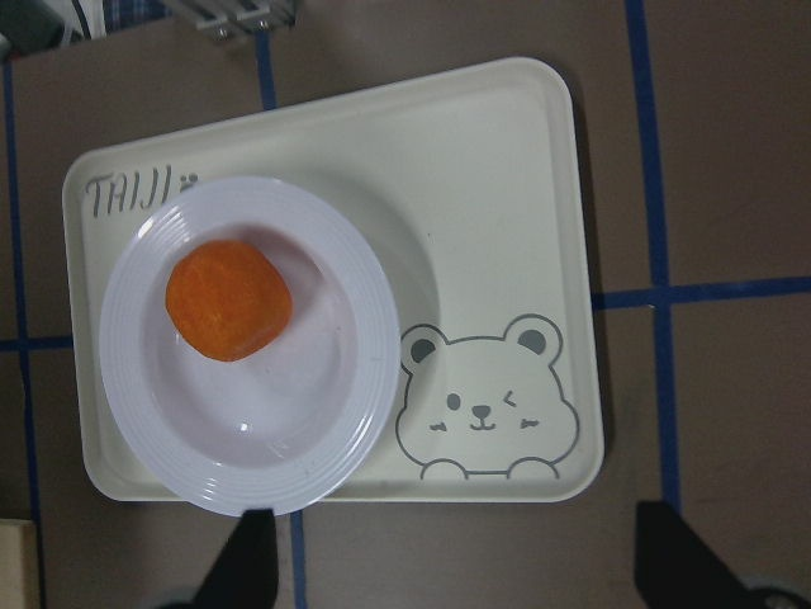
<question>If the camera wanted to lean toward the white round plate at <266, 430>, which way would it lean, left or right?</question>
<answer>Left.</answer>
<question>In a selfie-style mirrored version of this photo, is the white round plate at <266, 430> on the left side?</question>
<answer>No.</answer>
